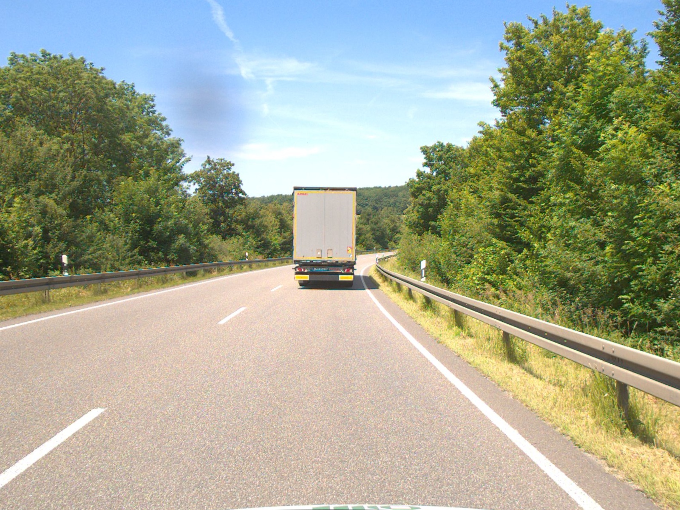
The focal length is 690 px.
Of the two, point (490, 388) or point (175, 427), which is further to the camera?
point (490, 388)

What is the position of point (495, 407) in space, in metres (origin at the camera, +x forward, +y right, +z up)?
(6.98, 1.57, -1.47)

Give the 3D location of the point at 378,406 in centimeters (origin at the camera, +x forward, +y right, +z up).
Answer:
(693, 39, -145)

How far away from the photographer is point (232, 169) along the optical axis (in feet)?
244

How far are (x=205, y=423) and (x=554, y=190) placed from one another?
13.4m

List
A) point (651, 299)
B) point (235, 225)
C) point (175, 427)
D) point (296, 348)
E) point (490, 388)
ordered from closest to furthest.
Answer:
point (175, 427) → point (490, 388) → point (296, 348) → point (651, 299) → point (235, 225)

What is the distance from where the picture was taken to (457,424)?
6251 mm

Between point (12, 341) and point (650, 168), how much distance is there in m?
11.2

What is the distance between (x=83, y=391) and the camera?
7495 mm

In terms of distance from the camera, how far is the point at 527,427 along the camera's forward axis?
624cm

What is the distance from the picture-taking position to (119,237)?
38885mm

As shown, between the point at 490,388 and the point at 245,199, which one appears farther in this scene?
the point at 245,199

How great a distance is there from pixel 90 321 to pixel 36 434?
926 centimetres

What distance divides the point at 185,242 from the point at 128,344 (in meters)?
28.1

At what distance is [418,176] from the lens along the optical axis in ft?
195

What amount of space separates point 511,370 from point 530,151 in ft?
47.4

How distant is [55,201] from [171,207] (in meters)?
9.58

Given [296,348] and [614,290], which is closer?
[296,348]

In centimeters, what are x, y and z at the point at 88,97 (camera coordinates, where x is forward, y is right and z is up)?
(4062, -1497, 891)

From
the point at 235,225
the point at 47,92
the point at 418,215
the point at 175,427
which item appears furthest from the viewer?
the point at 235,225

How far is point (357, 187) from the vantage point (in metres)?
26.8

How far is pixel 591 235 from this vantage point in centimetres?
1295

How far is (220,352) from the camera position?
10.3 m
